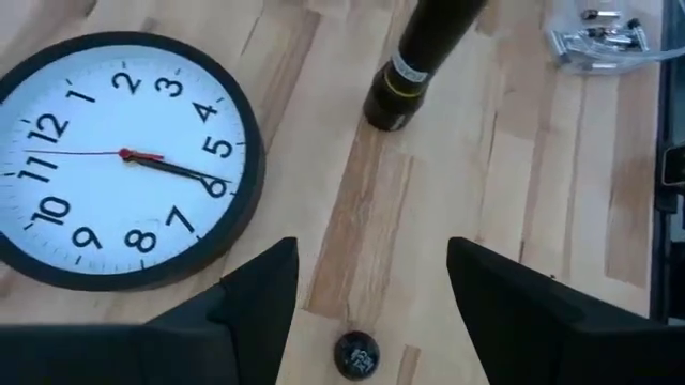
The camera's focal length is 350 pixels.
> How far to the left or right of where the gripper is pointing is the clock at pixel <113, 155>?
19.4 cm to the left.
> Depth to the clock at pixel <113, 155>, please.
27.3 cm.
